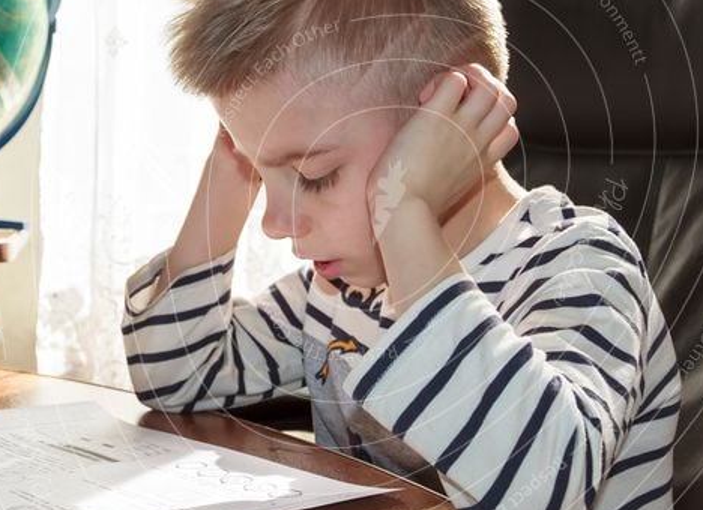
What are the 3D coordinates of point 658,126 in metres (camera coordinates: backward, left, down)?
(-0.93, -0.26, -0.11)

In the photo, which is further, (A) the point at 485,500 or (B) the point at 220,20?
(B) the point at 220,20

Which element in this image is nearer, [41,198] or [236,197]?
[236,197]

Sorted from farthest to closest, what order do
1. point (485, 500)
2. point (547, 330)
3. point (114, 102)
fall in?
1. point (114, 102)
2. point (547, 330)
3. point (485, 500)

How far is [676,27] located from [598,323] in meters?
0.38

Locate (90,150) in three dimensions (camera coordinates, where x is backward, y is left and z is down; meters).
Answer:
(-1.51, 0.35, -0.14)

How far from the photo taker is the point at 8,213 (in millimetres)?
1542

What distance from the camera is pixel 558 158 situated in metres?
0.99

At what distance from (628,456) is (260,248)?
86 centimetres

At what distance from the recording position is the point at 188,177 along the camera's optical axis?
152 centimetres

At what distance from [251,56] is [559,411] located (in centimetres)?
29

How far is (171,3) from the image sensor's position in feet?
4.70

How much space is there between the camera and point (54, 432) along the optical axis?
690mm

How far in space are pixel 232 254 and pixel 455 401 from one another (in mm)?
350

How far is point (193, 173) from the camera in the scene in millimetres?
1516

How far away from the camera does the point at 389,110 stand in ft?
2.28

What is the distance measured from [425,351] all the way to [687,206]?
1.41 ft

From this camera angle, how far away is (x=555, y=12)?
0.97 m

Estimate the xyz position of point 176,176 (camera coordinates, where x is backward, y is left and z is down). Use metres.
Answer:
(-1.52, 0.23, -0.11)

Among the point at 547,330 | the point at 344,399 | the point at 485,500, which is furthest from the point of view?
the point at 344,399

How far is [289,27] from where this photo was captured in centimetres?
69

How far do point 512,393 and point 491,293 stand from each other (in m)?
0.21

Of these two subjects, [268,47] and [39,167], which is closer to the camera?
[268,47]
